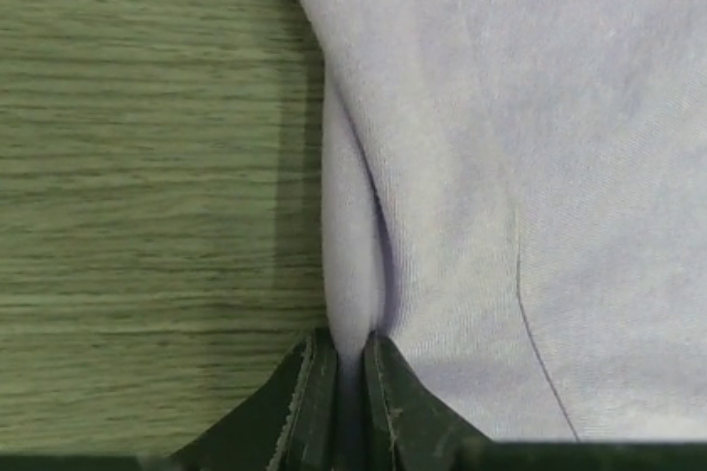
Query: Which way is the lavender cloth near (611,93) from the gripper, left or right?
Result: Right.
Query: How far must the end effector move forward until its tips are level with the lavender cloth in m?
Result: 0.057 m.
